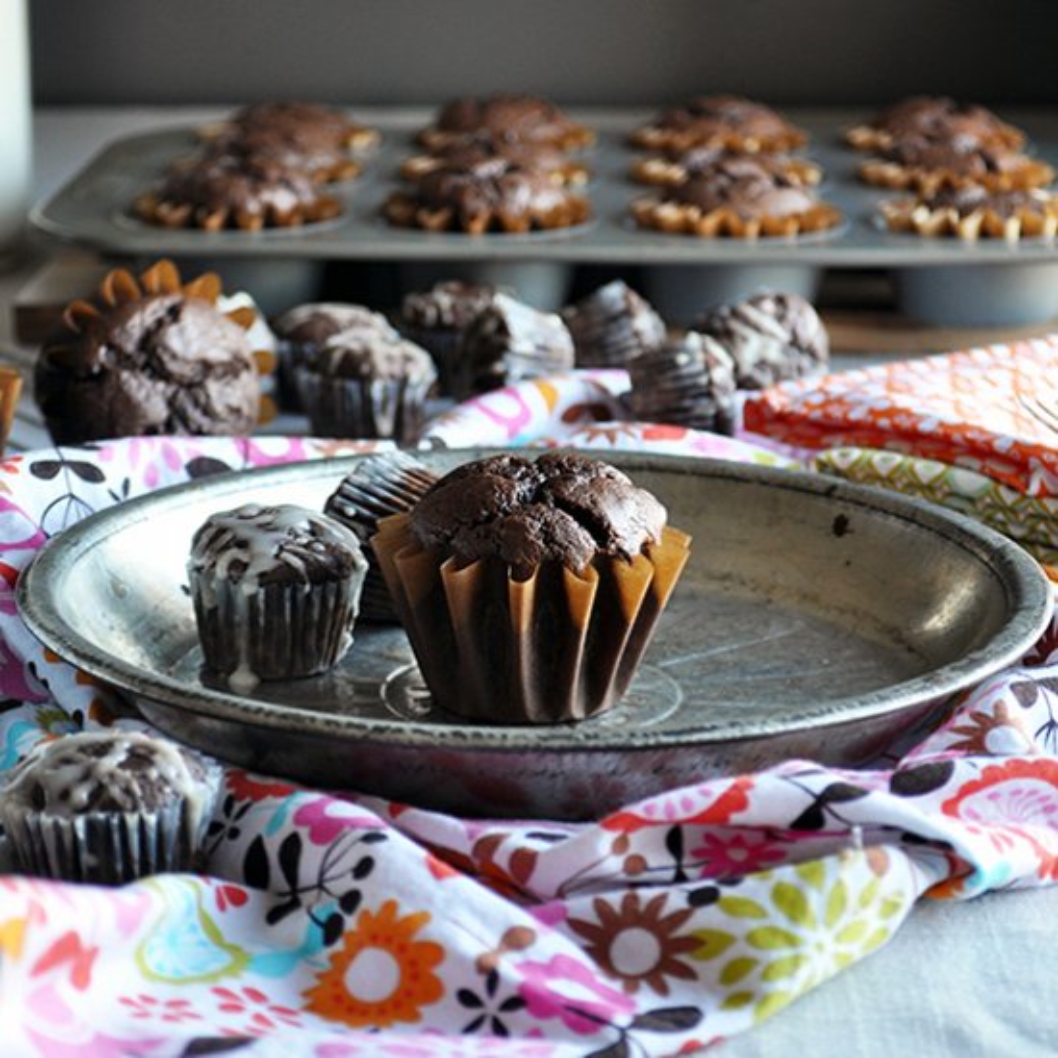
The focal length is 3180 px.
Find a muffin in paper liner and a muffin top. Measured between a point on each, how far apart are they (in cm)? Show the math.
Muffin in paper liner: at (526, 624), depth ≈ 75.0 cm
Muffin top: at (537, 512), depth ≈ 75.9 cm
Offset across the image ≈ 2.6 cm
Depth offset = 75.9 - 75.0 = 0.9 cm
Total distance = √(offset across the image² + depth offset²) = √(2.6² + 0.9²) = 2.8 cm
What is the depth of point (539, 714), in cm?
76.3
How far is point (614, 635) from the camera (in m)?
0.757
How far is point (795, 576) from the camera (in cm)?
84.1
